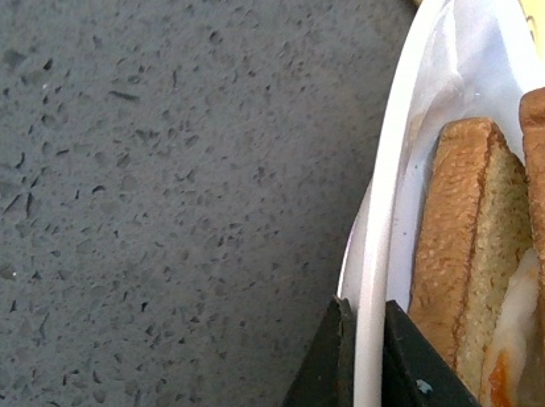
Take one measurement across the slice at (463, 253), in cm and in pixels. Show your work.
Real size ≈ 2.7 cm
Edges: (417, 243), (518, 265)
Size in pixels = √((518 − 417)² + (265 − 243)²) = 103 px
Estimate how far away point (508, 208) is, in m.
0.14
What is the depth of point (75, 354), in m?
0.10
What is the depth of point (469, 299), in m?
0.12
